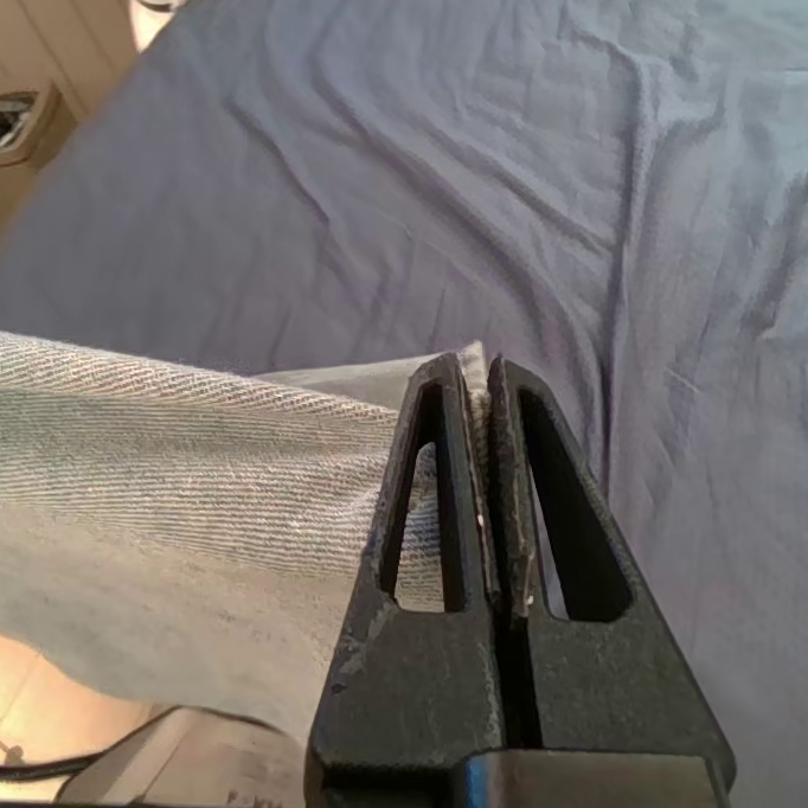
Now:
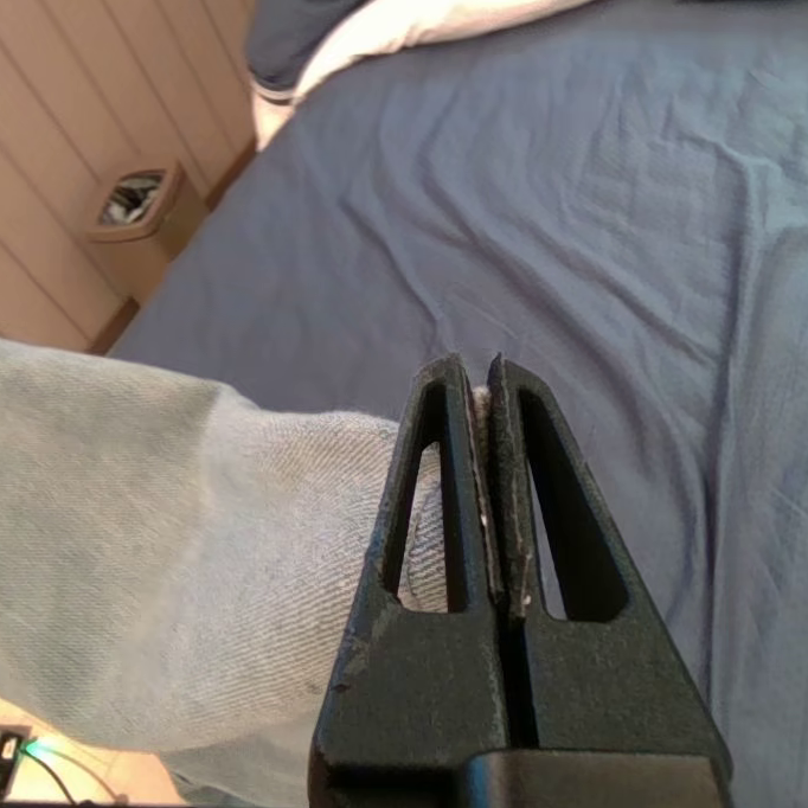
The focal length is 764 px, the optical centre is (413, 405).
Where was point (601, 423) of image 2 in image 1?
[498, 314]
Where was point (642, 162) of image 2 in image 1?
[537, 61]
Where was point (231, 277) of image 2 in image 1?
[107, 180]
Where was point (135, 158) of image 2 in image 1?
[4, 80]
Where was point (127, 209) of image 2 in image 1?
out of view
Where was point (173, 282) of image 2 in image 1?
[43, 187]
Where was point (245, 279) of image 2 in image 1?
[123, 181]
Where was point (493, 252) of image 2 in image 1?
[387, 150]
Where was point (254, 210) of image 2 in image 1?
[131, 111]
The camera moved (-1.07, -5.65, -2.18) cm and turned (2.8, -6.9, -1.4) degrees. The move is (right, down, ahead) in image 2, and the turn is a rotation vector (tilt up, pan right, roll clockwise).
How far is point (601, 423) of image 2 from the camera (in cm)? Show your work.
In image 1: (498, 314)
Lens distortion: small
Without the rotation = (498, 314) rotated by (-2.8, 6.9, 1.4) degrees = (594, 353)
Disparity in y = 353 − 423 = -70 px
Pixels from centre = 353 − 405 = -52 px
Depth = (focal length × move down − pixels from centre × move ahead) ÷ disparity = (764 × (-5.65) − (-52) × (-2.18)) ÷ (-70) = (-4316.6 − 113.36) ÷ (-70) = -4429.96 ÷ (-70) = 63.3 cm
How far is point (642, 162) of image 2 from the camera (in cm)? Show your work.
In image 1: (537, 61)
Lens distortion: small
Without the rotation = (537, 61) rotated by (-2.8, 6.9, 1.4) degrees = (638, 100)
Disparity in y = 100 − 162 = -62 px
Pixels from centre = 100 − 405 = -305 px
Depth = (focal length × move down − pixels from centre × move ahead) ÷ disparity = (764 × (-5.65) − (-305) × (-2.18)) ÷ (-62) = (-4316.6 − 664.9) ÷ (-62) = -4981.5 ÷ (-62) = 80.3 cm
